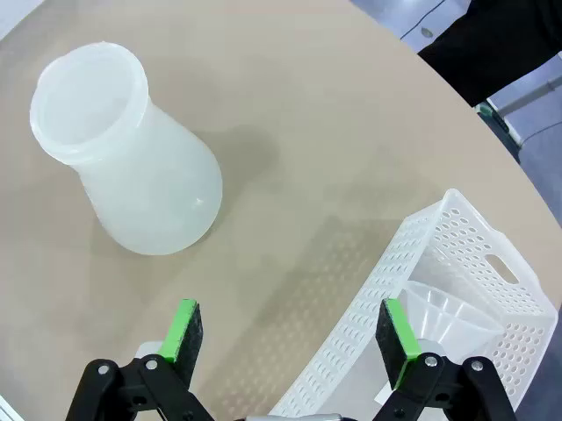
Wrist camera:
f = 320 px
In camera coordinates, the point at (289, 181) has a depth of 27.6 centimeters.
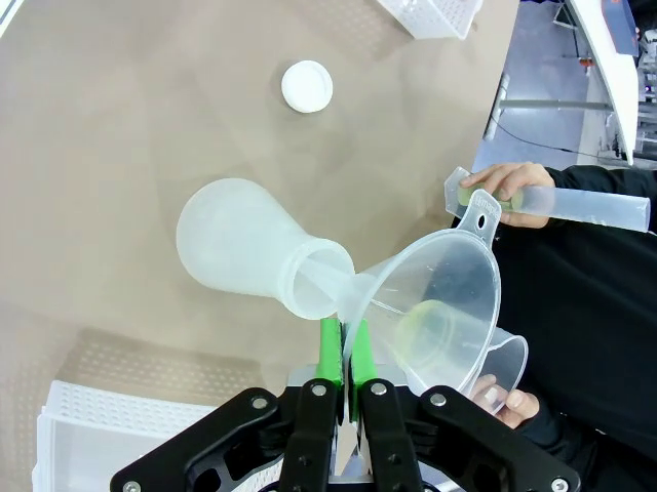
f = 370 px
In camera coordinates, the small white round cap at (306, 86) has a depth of 34.6 centimeters.
